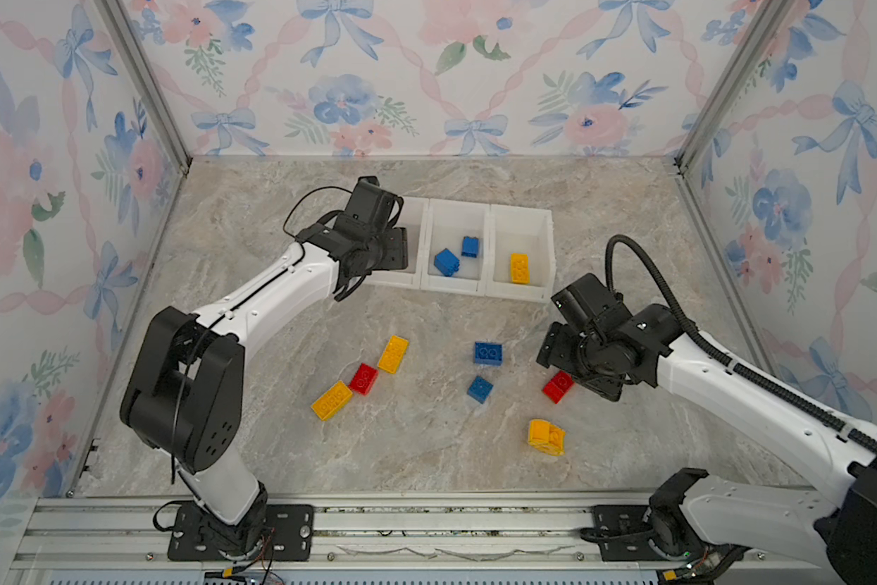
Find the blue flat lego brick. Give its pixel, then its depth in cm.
(485, 354), 91.4 cm
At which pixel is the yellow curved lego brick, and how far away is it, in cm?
(520, 266), 102.7 cm
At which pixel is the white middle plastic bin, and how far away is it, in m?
(457, 234), 1.088 m
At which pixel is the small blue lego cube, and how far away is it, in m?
(480, 389), 0.873 m
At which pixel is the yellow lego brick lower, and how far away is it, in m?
(325, 406), 0.856 m
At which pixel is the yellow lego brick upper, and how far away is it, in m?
(393, 355), 0.911 m
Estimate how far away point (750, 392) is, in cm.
49.6
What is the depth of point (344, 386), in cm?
87.3
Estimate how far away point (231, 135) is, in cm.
122.2
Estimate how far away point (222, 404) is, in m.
0.46
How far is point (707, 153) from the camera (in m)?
1.20
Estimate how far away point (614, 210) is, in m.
1.14
